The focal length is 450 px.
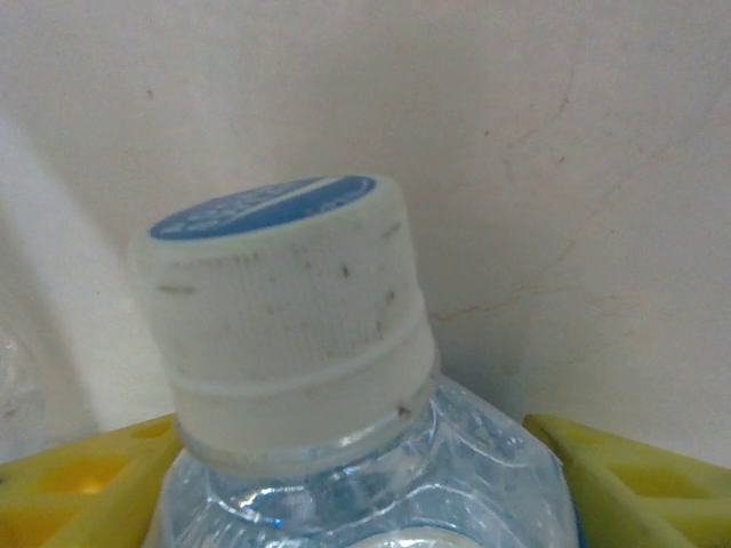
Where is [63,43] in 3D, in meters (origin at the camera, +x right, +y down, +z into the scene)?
(-0.050, -0.038, 0.074)

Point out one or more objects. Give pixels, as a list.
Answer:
- clear bottle (343,457)

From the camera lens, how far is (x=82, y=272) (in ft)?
0.293

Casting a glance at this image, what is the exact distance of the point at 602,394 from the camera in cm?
9.3

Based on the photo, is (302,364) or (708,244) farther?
(708,244)

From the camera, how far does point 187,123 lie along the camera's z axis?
0.078m

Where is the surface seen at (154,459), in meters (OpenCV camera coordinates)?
(-0.033, 0.029, 0.070)

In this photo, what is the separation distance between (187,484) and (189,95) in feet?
0.207

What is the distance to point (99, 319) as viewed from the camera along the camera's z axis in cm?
9.3

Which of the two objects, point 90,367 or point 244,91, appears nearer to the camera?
point 244,91

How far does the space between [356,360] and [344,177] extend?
32 mm

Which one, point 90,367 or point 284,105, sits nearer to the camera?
point 284,105

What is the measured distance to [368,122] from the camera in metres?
0.076

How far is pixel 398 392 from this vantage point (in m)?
0.066

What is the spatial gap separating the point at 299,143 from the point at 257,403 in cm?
4.4

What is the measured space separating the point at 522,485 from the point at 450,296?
0.035m

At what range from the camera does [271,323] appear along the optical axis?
0.059m

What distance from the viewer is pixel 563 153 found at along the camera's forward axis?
7.6 cm
